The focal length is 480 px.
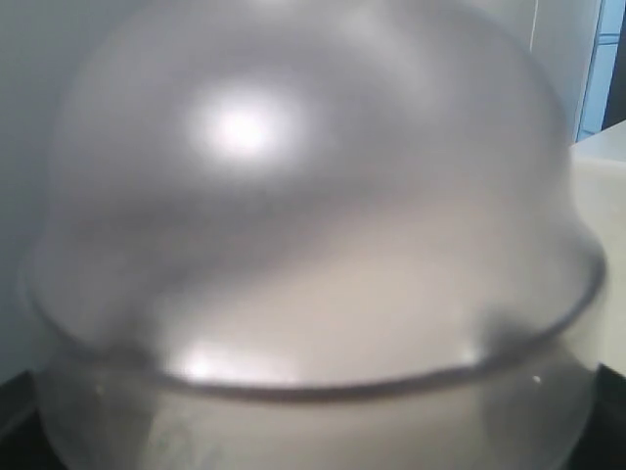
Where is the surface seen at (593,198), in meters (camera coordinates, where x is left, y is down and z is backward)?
(-0.342, -0.018, -0.590)

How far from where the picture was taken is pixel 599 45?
2.018 m

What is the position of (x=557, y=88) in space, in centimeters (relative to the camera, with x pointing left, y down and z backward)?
(-88.6, -44.9, -175.4)

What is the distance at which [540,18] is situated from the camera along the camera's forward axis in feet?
4.979

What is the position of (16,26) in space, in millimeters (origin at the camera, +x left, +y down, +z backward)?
(305, -192, -502)

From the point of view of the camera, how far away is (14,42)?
50.5cm

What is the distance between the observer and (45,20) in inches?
20.42

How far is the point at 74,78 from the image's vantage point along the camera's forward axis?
21.69 inches

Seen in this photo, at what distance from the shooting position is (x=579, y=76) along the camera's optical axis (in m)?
1.908

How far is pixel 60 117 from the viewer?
21.60 inches

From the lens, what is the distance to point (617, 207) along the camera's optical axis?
558 mm

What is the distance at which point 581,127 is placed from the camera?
2143 mm
